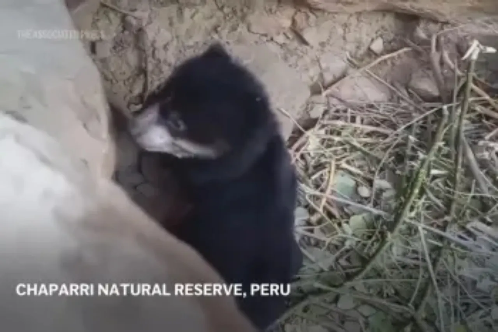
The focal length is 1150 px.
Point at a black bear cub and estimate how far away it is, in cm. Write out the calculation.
Pixel: (229, 173)
Edges: (189, 59), (277, 316)
Apparent span = sqrt((277 - 189)**2 + (316 - 59)**2) = 272 px
Actual span ~ 48.2 cm
Distance = focal length * actual span / apparent span = 1150 * 48.2 / 272 = 203.8 cm
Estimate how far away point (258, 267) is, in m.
1.970
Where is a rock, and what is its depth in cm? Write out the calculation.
Pixel: (275, 81)
Edges: (248, 44), (299, 115)
Apparent span = sqrt((299 - 248)**2 + (115 - 44)**2) = 87 px
Actual span ~ 15.9 cm
Distance = focal length * actual span / apparent span = 1150 * 15.9 / 87 = 210.2 cm
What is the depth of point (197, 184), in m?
2.008
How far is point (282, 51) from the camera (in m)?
2.155
